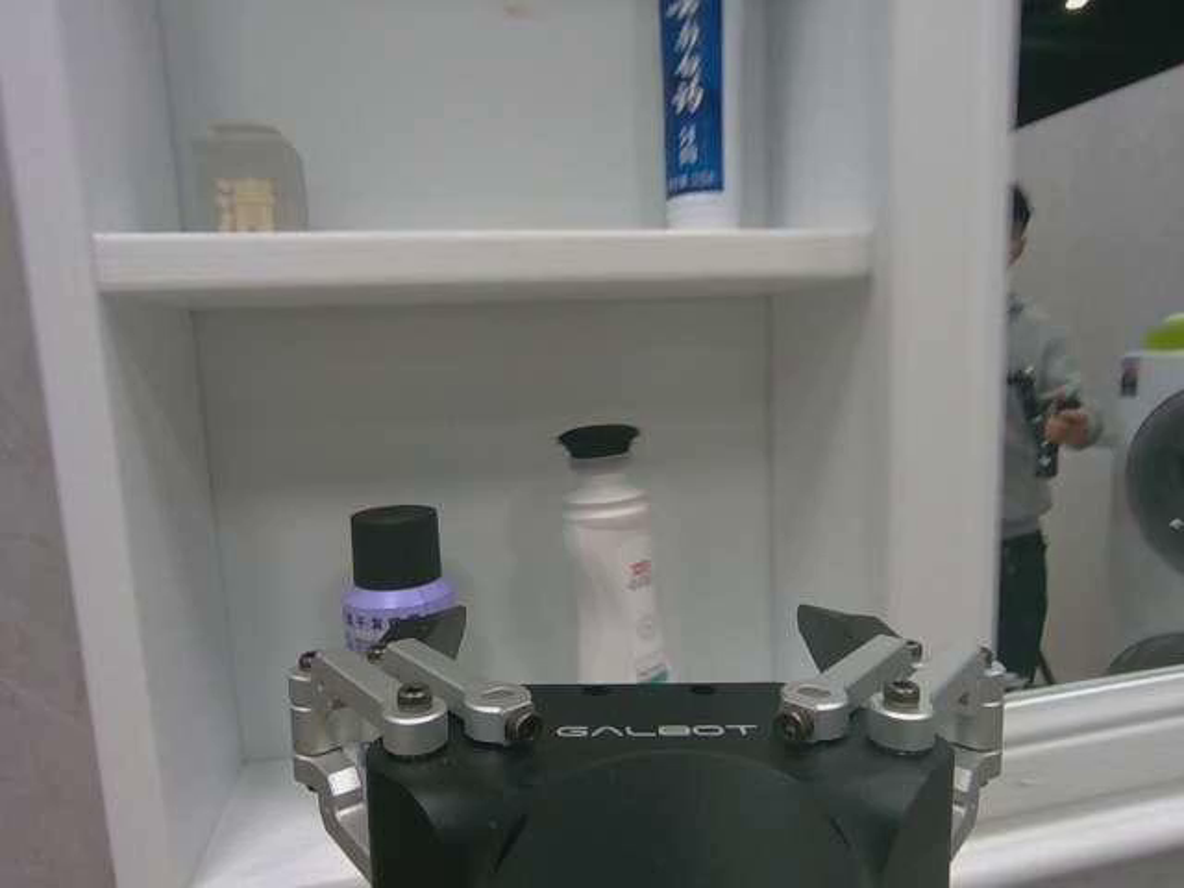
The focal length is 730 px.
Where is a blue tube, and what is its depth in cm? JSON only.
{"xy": [696, 110], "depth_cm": 32.5}
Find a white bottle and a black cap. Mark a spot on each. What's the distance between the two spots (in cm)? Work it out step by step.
White bottle: pixel (611, 555), depth ≈ 31.7 cm
Black cap: pixel (396, 570), depth ≈ 28.6 cm
Gap in the image plane ≈ 8.5 cm
Depth gap = 31.7 − 28.6 = 3.1 cm
Distance = √(gap in the image plane² + depth gap²) = √(8.5² + 3.1²) = 9.0 cm
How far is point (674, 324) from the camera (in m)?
0.365
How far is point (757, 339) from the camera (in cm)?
37.4
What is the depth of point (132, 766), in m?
0.236
